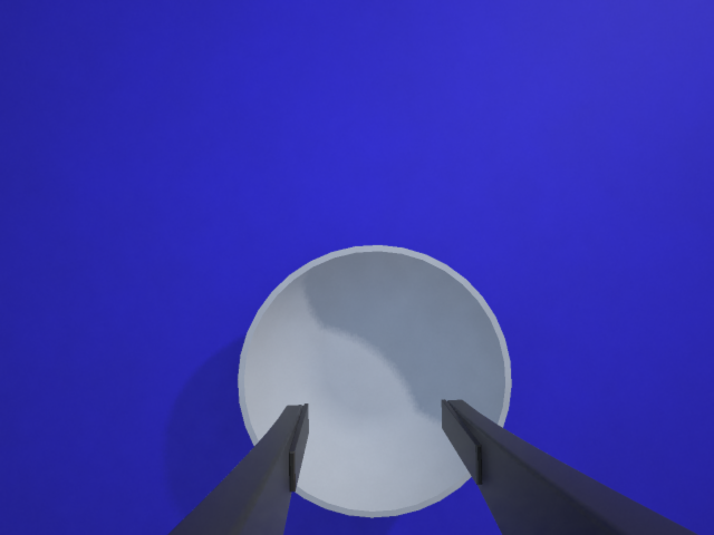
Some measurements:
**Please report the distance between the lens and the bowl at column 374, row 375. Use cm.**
20 cm

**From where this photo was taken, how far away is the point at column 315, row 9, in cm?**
21 cm

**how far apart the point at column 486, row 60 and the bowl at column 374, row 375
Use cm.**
19 cm

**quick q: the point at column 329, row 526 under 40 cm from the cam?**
yes

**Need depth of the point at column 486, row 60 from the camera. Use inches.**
8 in

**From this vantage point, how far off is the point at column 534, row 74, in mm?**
208 mm

